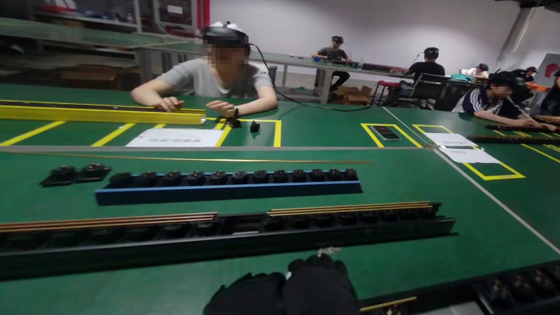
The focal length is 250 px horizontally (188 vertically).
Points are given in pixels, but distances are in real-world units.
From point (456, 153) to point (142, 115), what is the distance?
3.782 ft

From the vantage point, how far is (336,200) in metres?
0.645

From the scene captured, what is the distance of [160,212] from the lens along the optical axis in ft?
2.142

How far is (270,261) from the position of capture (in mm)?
538

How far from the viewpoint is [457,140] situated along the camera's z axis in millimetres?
955

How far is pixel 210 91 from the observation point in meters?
1.468

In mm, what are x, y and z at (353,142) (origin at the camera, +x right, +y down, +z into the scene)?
(271, -64, 931)

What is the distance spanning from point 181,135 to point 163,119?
0.130 metres

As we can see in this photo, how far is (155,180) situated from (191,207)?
0.353 ft

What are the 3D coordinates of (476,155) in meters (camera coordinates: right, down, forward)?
(0.759, 0.024, 0.829)

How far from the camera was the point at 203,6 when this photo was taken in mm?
5504

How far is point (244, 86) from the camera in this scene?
4.675ft

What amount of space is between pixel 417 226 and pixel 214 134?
2.501 ft

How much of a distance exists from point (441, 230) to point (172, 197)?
0.571 meters

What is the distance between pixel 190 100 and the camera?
5.012ft

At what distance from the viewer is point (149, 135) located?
0.985 metres

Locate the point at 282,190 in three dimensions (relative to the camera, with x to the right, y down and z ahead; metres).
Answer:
(0.013, 0.099, 0.663)

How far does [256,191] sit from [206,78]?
1.037m
